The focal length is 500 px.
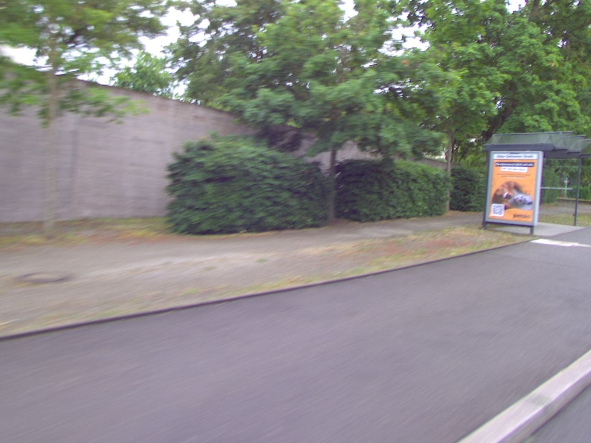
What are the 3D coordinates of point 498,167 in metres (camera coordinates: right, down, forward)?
(5.93, -1.54, 15.16)

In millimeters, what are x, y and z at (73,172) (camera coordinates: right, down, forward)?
(-5524, -1180, 11874)

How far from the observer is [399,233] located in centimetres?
1257

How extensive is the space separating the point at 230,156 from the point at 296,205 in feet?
7.78

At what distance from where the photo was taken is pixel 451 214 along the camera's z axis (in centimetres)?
1897

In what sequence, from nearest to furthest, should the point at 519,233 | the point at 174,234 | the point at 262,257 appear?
the point at 262,257 < the point at 174,234 < the point at 519,233

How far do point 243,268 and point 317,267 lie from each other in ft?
3.65

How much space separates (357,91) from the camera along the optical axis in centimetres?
1081

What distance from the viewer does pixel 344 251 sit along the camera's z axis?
9.42 meters

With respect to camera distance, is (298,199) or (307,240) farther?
(298,199)

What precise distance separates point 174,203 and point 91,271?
463 cm

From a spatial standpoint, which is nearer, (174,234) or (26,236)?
(26,236)

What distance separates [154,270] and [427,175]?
488 inches

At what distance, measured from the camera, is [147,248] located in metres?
8.53

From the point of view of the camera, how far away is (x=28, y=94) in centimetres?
906

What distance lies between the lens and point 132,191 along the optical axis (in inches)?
514

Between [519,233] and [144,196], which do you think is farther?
[519,233]

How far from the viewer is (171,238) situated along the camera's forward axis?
9.76m

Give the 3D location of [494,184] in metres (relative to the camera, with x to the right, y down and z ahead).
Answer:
(5.81, -1.07, 15.19)

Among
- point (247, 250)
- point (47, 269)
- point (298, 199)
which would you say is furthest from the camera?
point (298, 199)

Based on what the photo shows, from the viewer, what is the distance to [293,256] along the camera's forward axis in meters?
8.69

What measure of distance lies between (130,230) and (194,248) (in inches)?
89.7

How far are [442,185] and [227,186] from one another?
10209 millimetres
